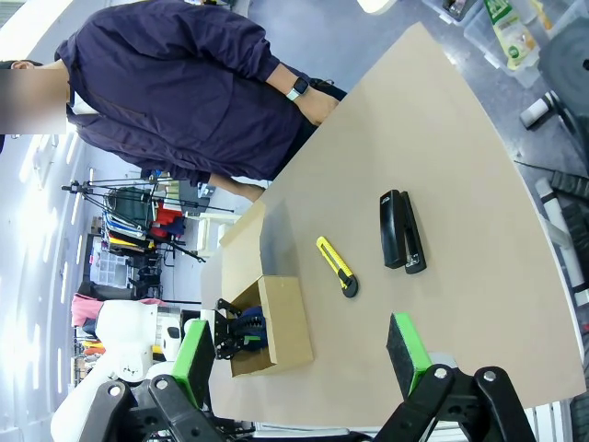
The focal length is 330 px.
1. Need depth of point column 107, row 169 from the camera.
572 centimeters
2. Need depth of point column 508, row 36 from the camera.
87 centimeters
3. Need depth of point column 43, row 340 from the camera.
427 centimeters
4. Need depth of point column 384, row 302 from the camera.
49 centimeters
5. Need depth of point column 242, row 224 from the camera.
83 centimeters
